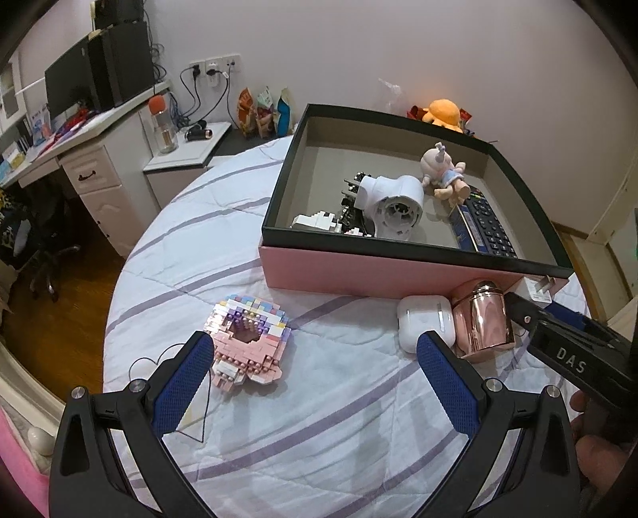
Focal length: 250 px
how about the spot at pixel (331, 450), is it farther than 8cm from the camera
Yes.
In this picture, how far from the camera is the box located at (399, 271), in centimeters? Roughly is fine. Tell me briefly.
Somewhere near 15cm.
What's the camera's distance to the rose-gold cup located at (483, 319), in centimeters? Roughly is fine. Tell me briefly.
13cm.
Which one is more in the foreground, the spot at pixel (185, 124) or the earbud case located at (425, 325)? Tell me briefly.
Should be the earbud case located at (425, 325).
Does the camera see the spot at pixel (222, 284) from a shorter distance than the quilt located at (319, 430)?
No.
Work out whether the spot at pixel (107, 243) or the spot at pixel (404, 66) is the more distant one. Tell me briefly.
the spot at pixel (107, 243)
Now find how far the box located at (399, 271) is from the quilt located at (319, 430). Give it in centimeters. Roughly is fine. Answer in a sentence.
My estimate is 11cm.
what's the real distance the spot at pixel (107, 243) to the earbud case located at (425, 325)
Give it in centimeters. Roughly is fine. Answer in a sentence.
It comes to 163cm.
